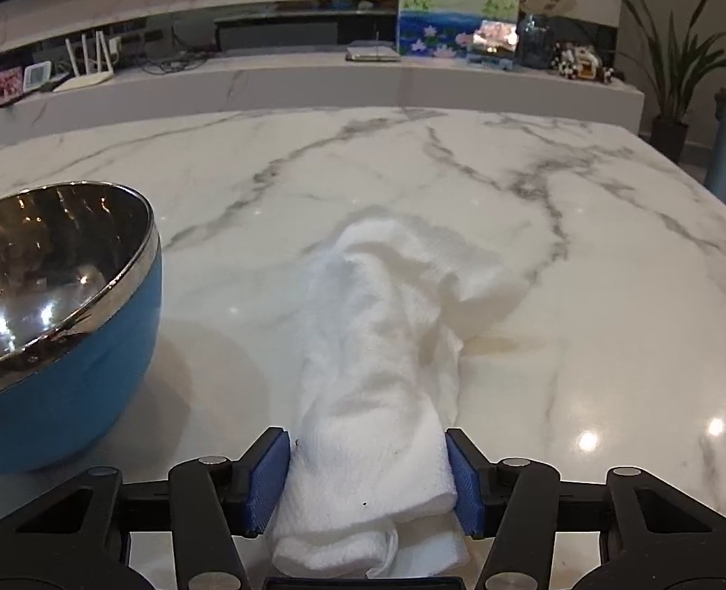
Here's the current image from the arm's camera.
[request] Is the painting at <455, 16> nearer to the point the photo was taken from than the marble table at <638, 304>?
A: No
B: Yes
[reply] A: No
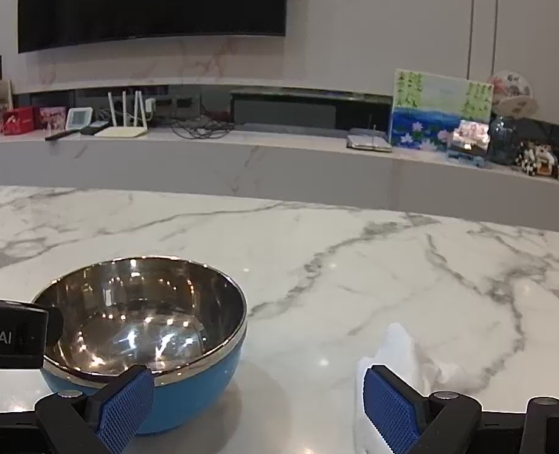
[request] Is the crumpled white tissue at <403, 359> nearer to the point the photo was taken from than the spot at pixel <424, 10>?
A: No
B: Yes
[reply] B: Yes
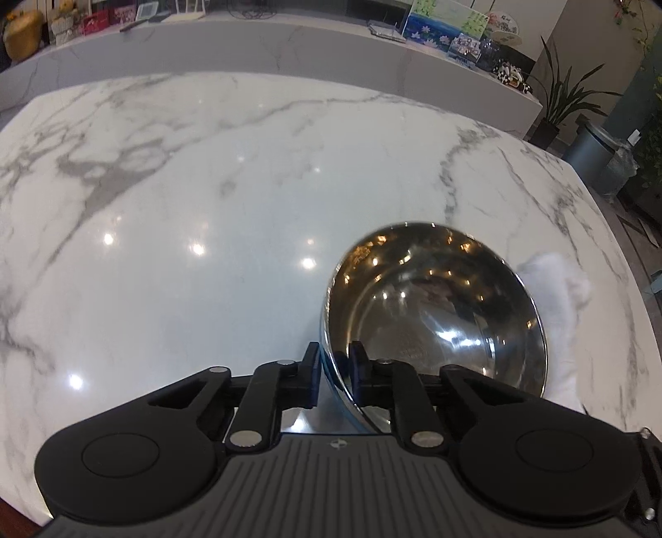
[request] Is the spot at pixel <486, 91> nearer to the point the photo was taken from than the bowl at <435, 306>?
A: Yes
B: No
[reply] B: No
